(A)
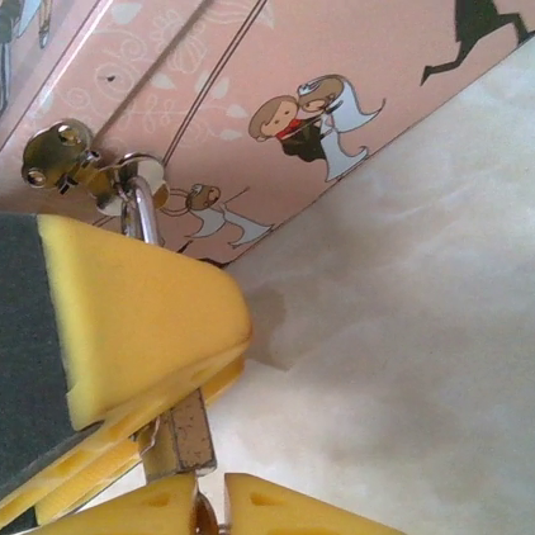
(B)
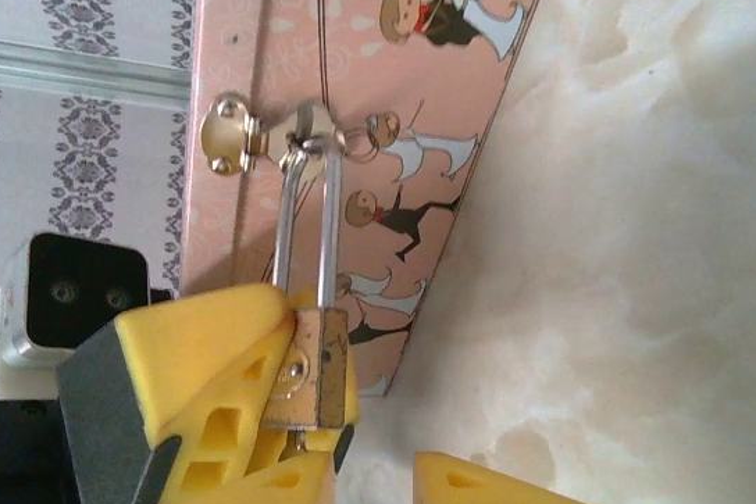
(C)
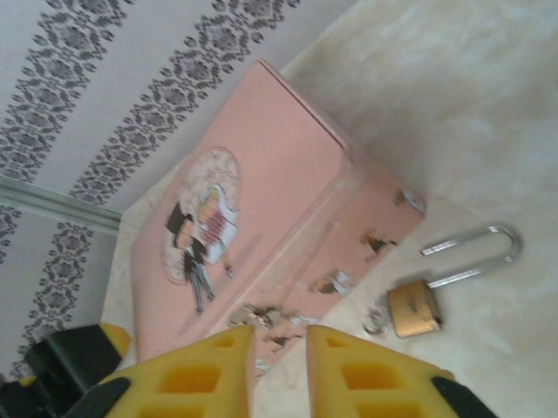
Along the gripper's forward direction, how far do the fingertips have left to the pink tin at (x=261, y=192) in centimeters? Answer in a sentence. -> In the gripper's forward direction, the gap from the tips to the pink tin at (x=261, y=192) measures 14cm.
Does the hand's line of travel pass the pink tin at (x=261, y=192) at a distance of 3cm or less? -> Yes.
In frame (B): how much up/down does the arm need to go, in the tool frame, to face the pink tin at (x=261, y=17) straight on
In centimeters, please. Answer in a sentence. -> In the wrist view, the vertical jog that puts the tool tip in line with the pink tin at (x=261, y=17) is 7cm up.
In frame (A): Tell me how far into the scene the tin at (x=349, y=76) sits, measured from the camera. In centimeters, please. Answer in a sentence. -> The camera sees the tin at (x=349, y=76) at a depth of 11cm.
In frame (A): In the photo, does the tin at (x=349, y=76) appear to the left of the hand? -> No.
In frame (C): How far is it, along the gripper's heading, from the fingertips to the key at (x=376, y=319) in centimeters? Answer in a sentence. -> Along the gripper's pointing direction, the key at (x=376, y=319) lies ahead of the fingertips by 11cm.
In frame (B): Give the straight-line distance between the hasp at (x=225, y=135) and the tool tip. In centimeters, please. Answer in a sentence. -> Measured from the fingertips, the hasp at (x=225, y=135) is 9cm away.
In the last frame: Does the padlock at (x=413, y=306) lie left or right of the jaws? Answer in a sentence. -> To grasp the padlock at (x=413, y=306), the jaws have to slide right.
